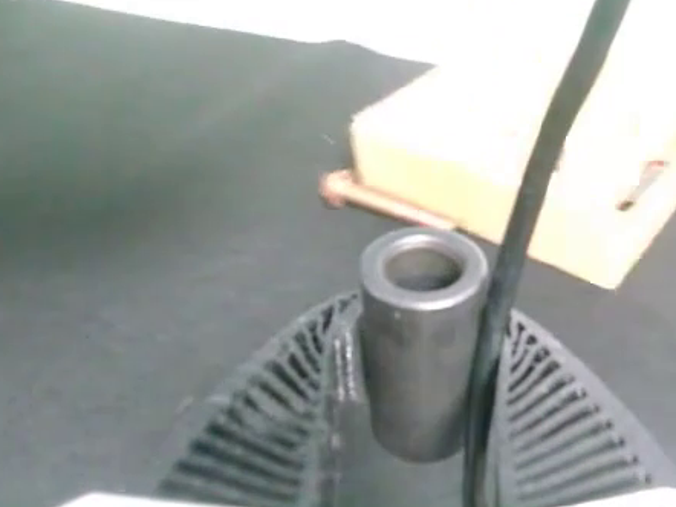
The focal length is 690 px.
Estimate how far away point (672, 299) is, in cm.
32.9
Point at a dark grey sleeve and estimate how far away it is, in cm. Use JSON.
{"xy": [413, 386], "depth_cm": 11.1}
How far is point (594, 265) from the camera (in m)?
0.313
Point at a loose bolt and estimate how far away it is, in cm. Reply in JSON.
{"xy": [389, 204], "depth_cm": 35.8}
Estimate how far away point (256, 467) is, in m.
0.086
